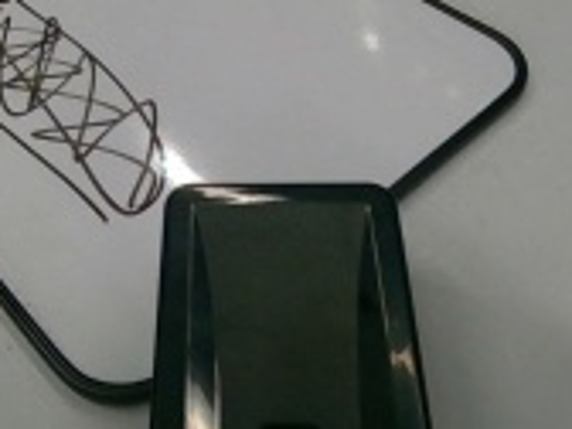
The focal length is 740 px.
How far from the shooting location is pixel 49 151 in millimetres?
203

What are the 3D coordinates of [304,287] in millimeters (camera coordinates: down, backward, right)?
(14, -147, 3)

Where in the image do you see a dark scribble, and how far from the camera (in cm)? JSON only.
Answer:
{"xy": [28, 86], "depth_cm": 21.8}

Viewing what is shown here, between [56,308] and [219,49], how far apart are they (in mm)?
98

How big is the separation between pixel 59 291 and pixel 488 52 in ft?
0.468

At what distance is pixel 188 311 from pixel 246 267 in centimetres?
1.5

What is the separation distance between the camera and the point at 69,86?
0.715 feet

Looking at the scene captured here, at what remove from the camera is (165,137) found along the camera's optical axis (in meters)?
0.206

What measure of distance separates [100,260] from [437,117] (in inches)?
3.95

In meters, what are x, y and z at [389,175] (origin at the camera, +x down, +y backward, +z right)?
(-0.011, -0.199, 0.026)

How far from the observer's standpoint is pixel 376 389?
136 millimetres

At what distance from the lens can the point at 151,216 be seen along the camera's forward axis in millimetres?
190

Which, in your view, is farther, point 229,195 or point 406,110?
point 406,110

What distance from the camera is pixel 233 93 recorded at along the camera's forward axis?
0.710 ft

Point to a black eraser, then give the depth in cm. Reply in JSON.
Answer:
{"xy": [297, 369], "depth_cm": 13.7}

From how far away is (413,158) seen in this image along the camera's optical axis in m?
0.202

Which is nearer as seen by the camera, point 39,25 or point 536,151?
point 536,151

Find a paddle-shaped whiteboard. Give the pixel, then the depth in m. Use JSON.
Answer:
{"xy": [263, 11], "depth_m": 0.239}

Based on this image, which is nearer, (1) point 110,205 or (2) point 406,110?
(1) point 110,205

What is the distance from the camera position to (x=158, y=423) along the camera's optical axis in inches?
5.13
